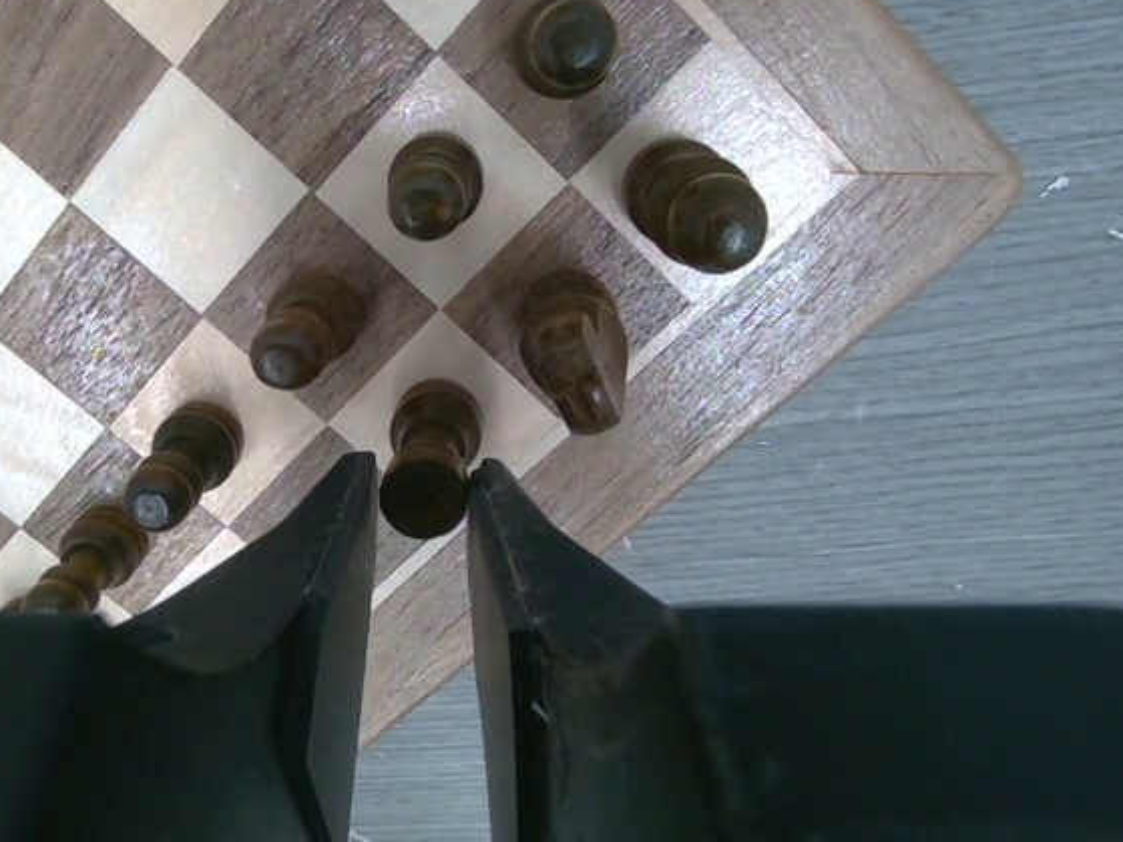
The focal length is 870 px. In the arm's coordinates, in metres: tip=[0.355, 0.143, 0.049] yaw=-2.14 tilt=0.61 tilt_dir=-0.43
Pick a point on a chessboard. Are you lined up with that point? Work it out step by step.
Chessboard: at (3, 109)
Where the gripper would land if it went straight down: (415, 475)
Error right in the image ≈ -0.071 m
Error up in the image ≈ 0.061 m
Image right, in the arm's axes = (cos(yaw), sin(yaw)) = (cos(-2.14), sin(-2.14)) = (-0.539, -0.842)
Image up, in the arm's axes = (-sin(yaw), cos(yaw)) = (0.842, -0.539)
Move = error right · image right + error up · image up = -0.071 · (-0.539, -0.842) + 0.061 · (0.842, -0.539) = (0.090, 0.027) m
Target = tip + move = (0.355, 0.143) + (0.090, 0.027) = (0.445, 0.170) m
Length of the move = √(0.090² + 0.027²) = 0.094 m
Lined up (within 0.02 m)? 0.094 ≥ 0.02, so no
